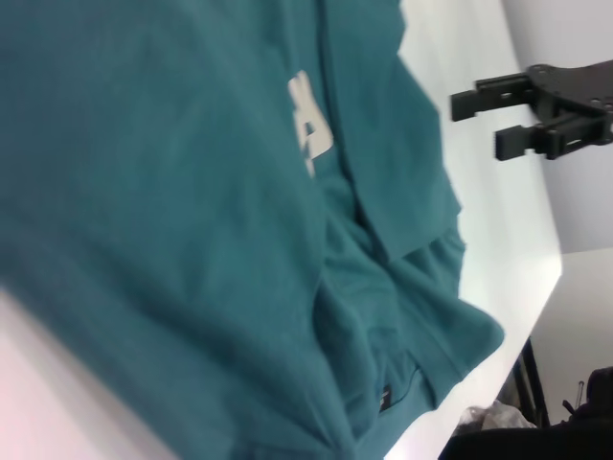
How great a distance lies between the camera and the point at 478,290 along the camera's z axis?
1.629 ft

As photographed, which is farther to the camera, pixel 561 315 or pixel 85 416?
pixel 561 315

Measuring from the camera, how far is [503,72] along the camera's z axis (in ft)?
2.23

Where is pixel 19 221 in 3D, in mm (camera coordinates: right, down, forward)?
(-83, -3, 175)

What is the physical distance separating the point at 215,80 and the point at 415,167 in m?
0.19

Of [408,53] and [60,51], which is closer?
[60,51]

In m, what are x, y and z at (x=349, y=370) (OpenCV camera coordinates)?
(0.023, 0.063, 0.271)

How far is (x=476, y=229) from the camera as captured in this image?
0.52m

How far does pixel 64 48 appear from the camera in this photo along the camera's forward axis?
194 mm

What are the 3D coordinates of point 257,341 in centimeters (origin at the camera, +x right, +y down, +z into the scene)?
(-1.7, 4.2, 22.6)

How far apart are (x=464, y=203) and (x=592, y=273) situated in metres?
1.83

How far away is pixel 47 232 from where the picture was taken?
18.0cm

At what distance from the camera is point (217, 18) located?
0.27m

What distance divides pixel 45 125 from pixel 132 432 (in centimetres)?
10.7

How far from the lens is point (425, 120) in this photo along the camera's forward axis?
0.38m

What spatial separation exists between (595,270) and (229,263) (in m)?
2.16

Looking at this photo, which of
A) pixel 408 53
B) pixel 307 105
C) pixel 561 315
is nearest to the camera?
pixel 307 105

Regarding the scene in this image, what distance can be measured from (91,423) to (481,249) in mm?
404

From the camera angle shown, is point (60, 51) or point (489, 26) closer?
point (60, 51)

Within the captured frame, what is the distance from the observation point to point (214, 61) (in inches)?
9.10

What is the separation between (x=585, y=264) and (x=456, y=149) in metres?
1.82

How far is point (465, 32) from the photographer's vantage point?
1.933ft

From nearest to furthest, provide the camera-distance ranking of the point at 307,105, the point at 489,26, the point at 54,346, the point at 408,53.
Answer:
1. the point at 54,346
2. the point at 307,105
3. the point at 408,53
4. the point at 489,26
